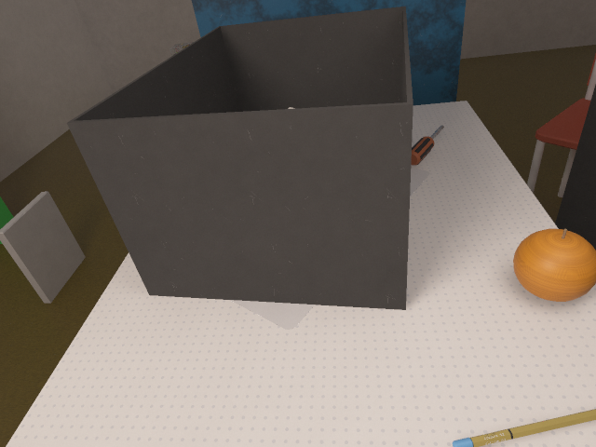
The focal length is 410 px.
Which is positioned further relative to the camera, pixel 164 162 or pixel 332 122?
pixel 164 162

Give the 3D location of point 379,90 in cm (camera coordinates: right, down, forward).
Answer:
(13.7, -22.3, 69.0)

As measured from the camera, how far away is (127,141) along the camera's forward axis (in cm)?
36.8

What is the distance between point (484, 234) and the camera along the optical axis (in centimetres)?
50.8

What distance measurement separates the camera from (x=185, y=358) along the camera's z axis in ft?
1.354

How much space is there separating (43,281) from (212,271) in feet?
5.289

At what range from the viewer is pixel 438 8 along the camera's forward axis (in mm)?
871

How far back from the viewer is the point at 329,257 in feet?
1.326

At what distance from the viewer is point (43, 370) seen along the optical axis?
1.472m

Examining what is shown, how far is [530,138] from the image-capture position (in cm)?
239.1

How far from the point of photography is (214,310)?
0.462 metres

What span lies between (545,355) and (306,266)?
229 mm

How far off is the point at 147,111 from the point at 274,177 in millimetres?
217

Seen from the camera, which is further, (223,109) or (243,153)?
(223,109)

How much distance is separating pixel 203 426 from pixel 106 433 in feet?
0.285

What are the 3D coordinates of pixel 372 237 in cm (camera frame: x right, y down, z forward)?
(6.9, 1.3, 37.9)

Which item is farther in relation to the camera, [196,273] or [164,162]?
[196,273]
